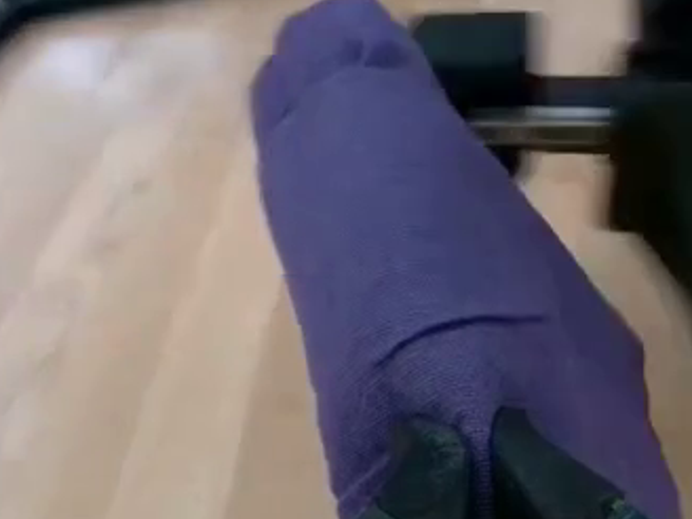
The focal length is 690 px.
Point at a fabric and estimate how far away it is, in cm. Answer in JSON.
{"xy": [460, 323], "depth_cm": 10.3}
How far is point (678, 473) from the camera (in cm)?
22.4
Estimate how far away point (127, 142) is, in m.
0.448
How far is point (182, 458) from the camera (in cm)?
26.7
